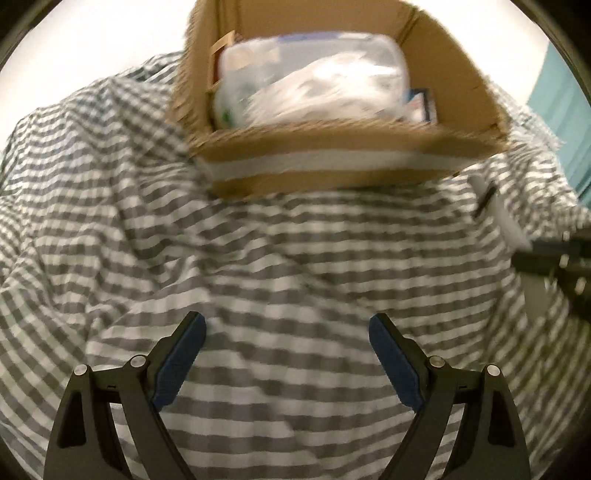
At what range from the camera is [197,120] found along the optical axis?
9.1cm

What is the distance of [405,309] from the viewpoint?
16.8cm

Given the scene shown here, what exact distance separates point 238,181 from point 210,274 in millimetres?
65

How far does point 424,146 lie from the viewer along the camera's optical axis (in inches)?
4.65

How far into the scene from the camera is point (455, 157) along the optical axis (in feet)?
0.46

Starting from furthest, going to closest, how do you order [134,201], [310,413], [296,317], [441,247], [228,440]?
[441,247] > [134,201] > [296,317] > [310,413] > [228,440]

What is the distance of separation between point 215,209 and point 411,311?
187mm

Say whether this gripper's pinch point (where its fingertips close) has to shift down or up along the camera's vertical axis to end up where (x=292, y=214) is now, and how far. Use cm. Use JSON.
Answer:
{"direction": "up", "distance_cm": 6.5}

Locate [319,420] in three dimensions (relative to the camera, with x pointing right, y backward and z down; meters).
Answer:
(0.016, -0.097, 0.093)

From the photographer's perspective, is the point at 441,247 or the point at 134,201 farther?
the point at 441,247

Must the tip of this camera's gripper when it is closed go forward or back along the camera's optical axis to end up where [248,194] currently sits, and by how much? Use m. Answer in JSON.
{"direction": "forward", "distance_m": 0.043}

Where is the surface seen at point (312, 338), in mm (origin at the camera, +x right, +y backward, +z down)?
(13, -124, 51)

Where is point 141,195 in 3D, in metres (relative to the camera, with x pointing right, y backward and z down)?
(-0.122, -0.155, -0.045)

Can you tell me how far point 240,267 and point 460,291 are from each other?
7.93 inches

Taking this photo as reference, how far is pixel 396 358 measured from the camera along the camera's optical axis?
0.243 ft

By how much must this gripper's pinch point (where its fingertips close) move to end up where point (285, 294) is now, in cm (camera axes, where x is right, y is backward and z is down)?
(-0.2, -0.7, -0.8)

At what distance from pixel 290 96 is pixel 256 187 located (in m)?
0.08

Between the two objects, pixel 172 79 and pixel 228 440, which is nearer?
pixel 228 440

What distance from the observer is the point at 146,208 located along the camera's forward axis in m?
0.15

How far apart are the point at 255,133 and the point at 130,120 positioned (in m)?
0.21

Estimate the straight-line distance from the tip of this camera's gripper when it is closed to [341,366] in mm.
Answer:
47

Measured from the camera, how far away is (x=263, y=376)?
10.6cm

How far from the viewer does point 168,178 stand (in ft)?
0.61

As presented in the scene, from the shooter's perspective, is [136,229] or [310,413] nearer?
[310,413]

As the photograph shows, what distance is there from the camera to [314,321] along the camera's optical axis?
12.9 cm

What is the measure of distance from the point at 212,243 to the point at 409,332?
0.574ft

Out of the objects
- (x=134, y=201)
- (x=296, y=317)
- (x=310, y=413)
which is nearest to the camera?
(x=310, y=413)
